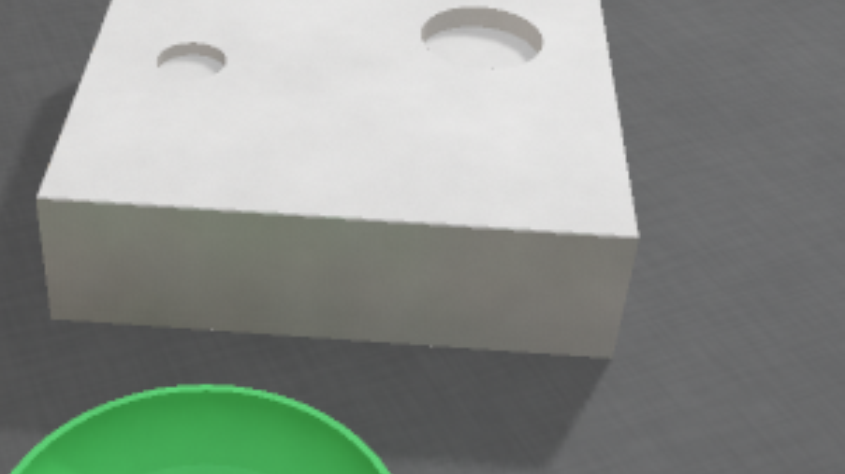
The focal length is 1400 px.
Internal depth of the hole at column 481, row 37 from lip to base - 0.008 m
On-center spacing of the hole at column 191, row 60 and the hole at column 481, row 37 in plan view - 0.097 m
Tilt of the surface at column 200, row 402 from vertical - 17°
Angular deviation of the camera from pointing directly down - 52°
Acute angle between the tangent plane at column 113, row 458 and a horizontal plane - 52°
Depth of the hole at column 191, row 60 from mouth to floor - 0.005 m
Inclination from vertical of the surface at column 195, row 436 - 37°
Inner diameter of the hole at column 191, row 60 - 0.023 m
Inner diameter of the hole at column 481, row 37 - 0.041 m
